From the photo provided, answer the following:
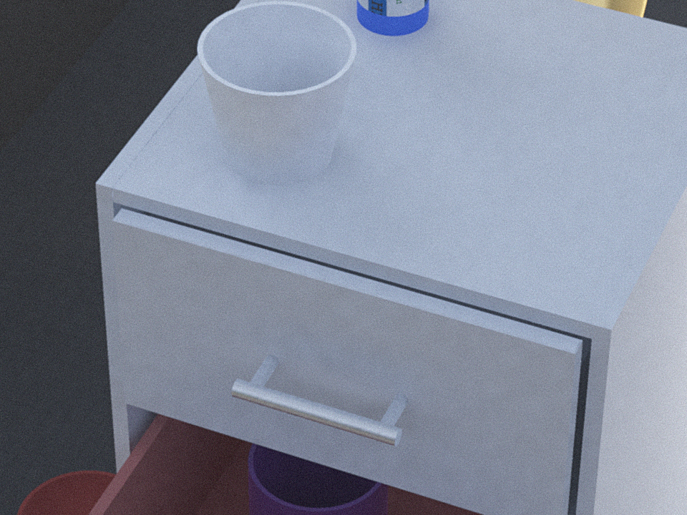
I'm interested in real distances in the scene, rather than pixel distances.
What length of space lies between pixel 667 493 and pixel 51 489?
1.610 feet

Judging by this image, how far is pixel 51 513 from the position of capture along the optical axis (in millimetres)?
1981

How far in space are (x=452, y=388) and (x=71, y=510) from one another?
577 millimetres

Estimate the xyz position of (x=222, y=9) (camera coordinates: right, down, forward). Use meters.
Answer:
(-0.116, -0.237, 2.508)

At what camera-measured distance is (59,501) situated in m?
1.98

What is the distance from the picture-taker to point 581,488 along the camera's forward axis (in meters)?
1.51

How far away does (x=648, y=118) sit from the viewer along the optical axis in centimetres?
157.3

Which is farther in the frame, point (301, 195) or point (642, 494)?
point (642, 494)

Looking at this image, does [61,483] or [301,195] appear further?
[61,483]

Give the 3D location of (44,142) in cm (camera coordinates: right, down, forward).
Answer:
(-26.8, -10.3, 235.2)

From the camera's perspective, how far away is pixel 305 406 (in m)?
1.50

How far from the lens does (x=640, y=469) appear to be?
1631mm

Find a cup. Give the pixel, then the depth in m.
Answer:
(277, 63), 1.548 m

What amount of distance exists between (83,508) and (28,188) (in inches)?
16.09

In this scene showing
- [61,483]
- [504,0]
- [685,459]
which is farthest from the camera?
[61,483]

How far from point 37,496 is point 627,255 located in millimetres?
652

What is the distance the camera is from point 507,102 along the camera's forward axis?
1584mm

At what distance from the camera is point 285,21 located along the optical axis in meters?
1.53
